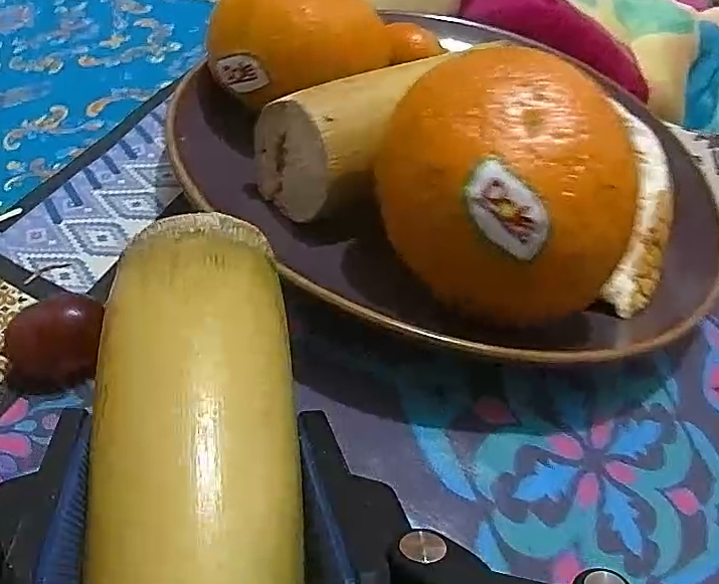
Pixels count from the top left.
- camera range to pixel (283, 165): 170 mm
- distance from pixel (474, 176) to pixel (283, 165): 66 mm
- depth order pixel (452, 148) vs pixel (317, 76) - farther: pixel (317, 76)
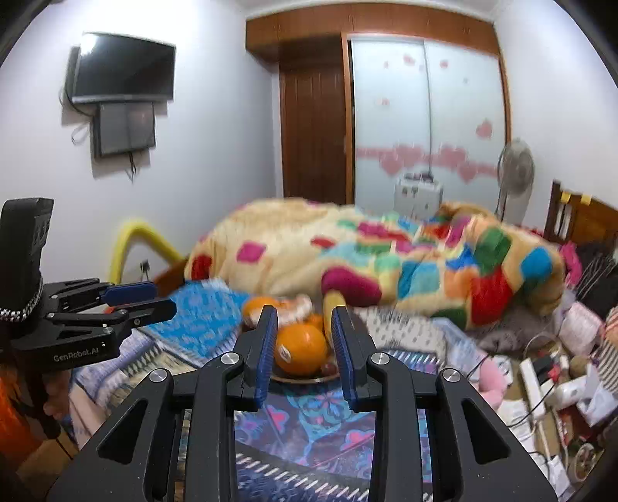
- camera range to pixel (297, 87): 2352 mm
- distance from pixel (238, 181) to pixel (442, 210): 1808 mm
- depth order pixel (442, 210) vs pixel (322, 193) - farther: pixel (322, 193)
